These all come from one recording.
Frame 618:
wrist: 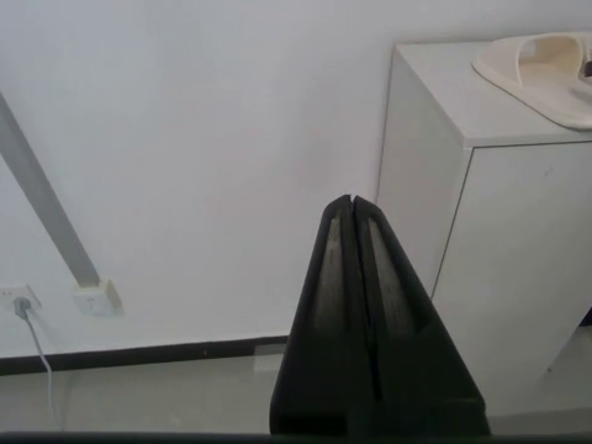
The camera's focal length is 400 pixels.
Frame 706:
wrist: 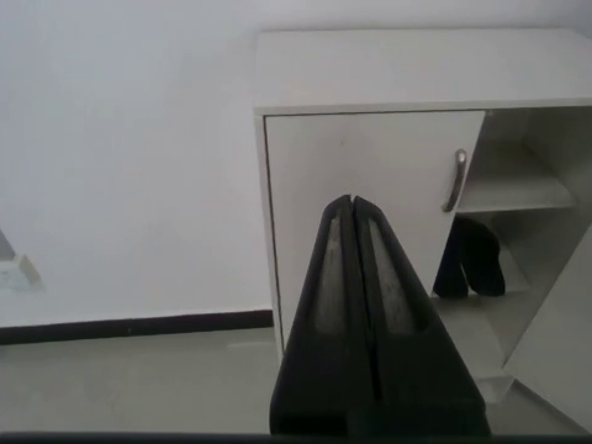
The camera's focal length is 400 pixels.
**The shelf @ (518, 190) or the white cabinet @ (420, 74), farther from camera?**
shelf

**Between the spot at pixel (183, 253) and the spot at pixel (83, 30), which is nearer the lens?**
spot at pixel (83, 30)

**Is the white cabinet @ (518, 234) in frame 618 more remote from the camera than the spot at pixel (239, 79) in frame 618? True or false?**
false

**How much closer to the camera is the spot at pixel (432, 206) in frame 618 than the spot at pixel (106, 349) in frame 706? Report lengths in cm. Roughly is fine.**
64

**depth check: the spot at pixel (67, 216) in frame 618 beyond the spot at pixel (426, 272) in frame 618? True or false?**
true

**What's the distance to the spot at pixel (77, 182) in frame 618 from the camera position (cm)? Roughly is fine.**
68

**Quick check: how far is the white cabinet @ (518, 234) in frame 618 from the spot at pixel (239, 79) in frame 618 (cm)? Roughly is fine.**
42

